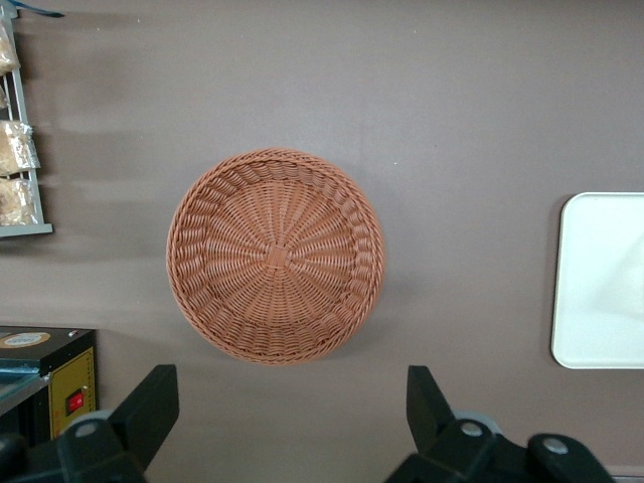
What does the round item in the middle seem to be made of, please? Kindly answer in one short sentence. It seems to be made of woven wicker.
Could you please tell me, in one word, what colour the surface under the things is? Grey
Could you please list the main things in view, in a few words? Round basket, white tray, rack with clear packets, black and yellow machine, black gripper fingers.
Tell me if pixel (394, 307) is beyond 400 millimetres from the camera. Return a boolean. true
